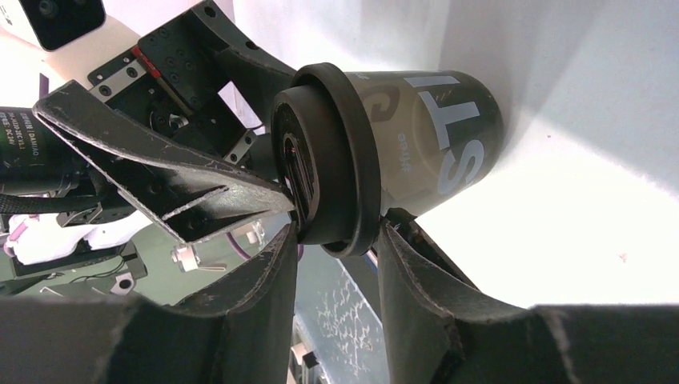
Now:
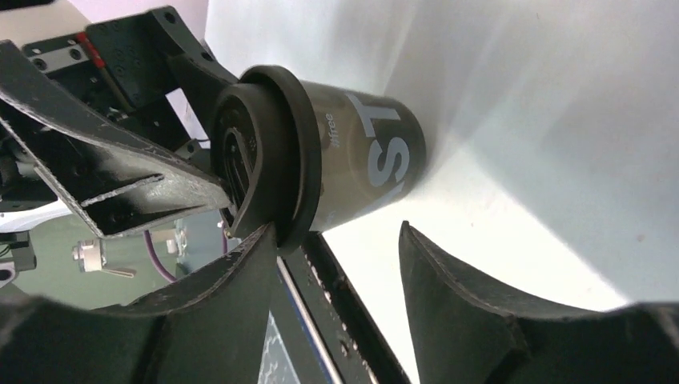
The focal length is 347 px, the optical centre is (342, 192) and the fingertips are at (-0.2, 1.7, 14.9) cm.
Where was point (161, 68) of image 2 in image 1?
[210, 65]
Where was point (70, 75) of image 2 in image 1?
[132, 92]
